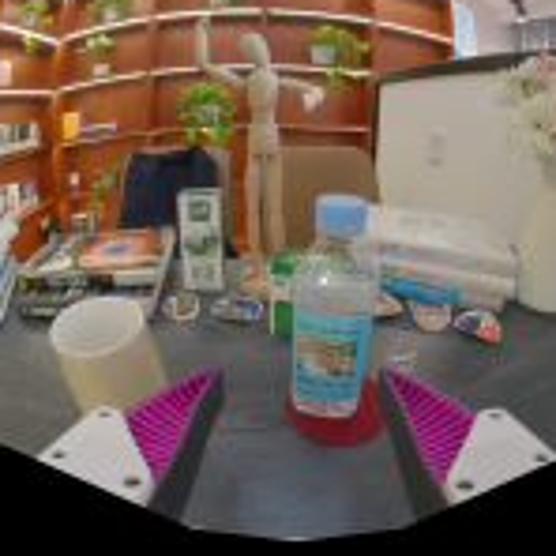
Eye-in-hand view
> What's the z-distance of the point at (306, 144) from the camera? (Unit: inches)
87.1 inches
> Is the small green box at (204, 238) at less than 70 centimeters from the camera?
yes
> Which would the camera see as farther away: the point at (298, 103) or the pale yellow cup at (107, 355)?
the point at (298, 103)
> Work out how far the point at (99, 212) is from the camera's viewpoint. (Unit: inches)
86.1 inches
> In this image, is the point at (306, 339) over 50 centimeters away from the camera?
no
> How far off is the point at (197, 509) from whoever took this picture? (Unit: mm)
166 millimeters
